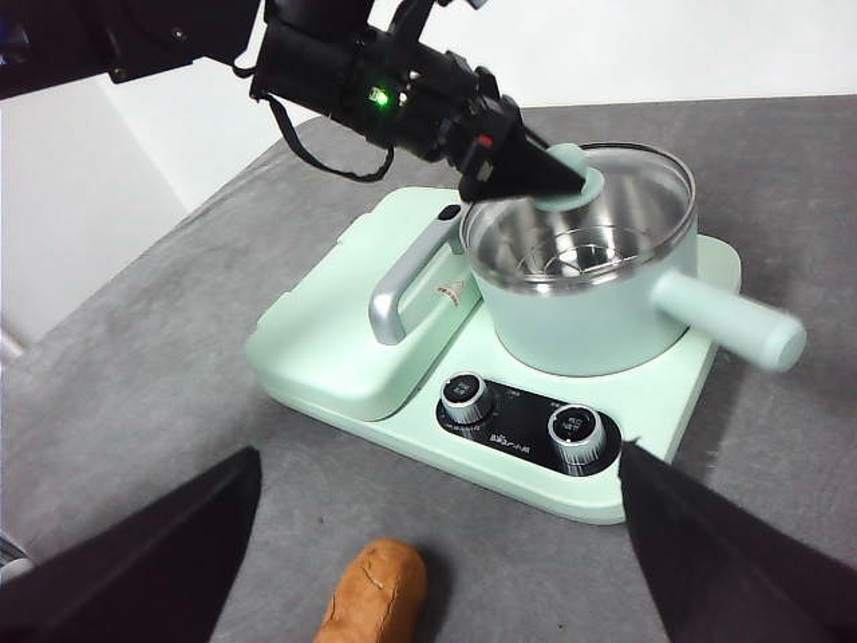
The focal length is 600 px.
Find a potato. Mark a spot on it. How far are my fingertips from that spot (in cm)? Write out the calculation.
Where the fingertips would meet: pixel (444, 464), depth ≈ 12.3 cm
Potato: pixel (375, 598), depth ≈ 36.4 cm
Ahead = object depth − fingertip depth = 36.4 − 12.3 = 24.1 cm
Right of the fingertips ≈ -3.9 cm
Down from the fingertips ≈ 13.8 cm
Total distance = √(ahead² + right² + down²) = √(24.1² + (-3.9)² + 13.8²) = 28.0 cm
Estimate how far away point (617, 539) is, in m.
0.391
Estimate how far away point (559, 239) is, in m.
0.436
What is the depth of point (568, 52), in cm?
78.9
